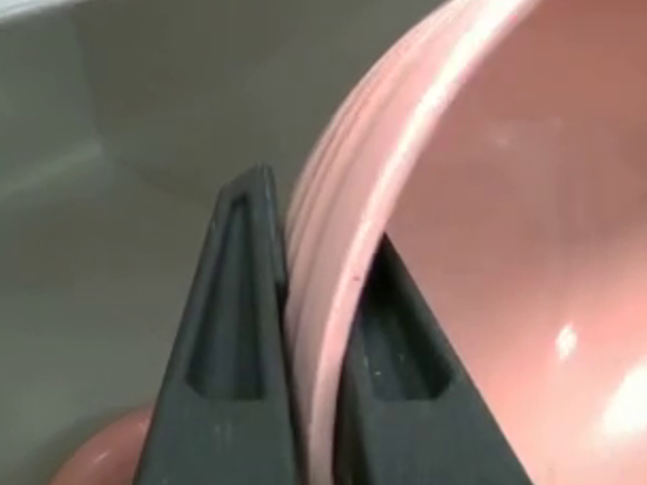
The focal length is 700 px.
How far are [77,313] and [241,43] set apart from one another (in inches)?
9.19

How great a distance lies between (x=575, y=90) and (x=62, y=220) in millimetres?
538

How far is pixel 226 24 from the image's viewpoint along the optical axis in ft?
1.659

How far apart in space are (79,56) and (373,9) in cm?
35.3

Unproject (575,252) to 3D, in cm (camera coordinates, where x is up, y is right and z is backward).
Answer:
(-0.2, 6.0, -17.6)

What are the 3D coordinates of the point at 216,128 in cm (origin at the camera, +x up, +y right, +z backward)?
(9.3, -8.8, -56.5)

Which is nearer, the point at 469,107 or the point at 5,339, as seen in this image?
the point at 469,107

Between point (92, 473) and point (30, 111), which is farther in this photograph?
point (30, 111)

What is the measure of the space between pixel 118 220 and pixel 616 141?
51.5cm

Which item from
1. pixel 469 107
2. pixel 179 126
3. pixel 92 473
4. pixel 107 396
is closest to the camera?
pixel 469 107

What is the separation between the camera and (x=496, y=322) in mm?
171

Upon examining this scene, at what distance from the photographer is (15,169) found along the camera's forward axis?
2.143ft

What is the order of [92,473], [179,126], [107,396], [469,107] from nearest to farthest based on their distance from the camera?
[469,107] → [92,473] → [107,396] → [179,126]

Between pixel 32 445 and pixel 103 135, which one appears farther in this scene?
pixel 103 135

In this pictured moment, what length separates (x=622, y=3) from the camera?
5.39 inches

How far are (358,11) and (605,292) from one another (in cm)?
29.4

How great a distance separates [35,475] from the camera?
1.336 feet

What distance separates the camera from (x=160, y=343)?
49.0 centimetres

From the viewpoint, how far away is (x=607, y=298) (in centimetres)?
17.9

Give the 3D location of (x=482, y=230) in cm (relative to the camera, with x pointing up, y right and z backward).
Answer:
(0.3, 3.5, -16.4)

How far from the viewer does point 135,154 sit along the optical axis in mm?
662

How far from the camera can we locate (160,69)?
582mm

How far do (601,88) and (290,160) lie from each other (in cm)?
36.7
